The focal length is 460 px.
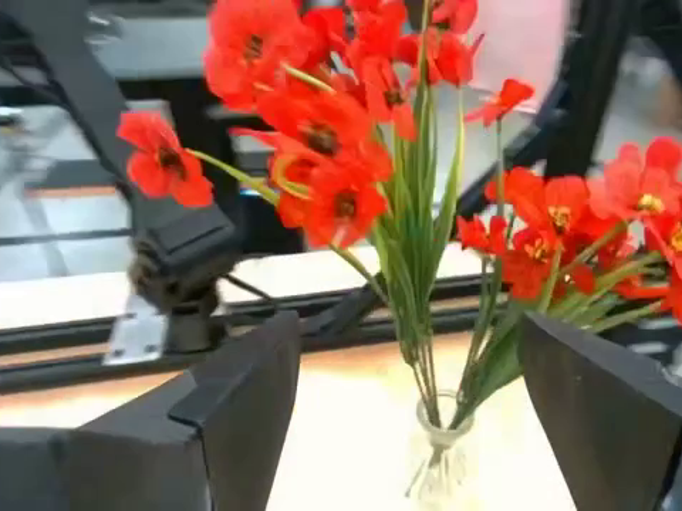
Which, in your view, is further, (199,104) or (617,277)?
(199,104)

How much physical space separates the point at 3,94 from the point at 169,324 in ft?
2.402

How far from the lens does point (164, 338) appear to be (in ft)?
1.541

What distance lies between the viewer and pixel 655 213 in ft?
0.475

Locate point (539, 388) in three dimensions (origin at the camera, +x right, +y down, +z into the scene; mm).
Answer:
(41, 28, 93)

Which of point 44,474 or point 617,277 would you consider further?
point 617,277

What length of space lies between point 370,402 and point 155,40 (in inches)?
41.79

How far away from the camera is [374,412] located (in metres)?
0.421

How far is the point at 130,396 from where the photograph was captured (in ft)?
1.453

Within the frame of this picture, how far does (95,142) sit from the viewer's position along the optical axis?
38.9 centimetres

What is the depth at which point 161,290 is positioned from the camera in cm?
40.4

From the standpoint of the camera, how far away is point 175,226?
0.394 meters

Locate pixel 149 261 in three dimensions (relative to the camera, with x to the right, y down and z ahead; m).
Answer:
(-0.158, 0.005, 0.391)

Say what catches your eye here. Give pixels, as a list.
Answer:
- clear glass vase (436, 443)

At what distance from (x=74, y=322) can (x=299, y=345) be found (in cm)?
48.8

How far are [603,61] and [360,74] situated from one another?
279 mm

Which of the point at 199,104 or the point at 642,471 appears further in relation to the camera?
the point at 199,104

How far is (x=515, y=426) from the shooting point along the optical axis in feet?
1.319
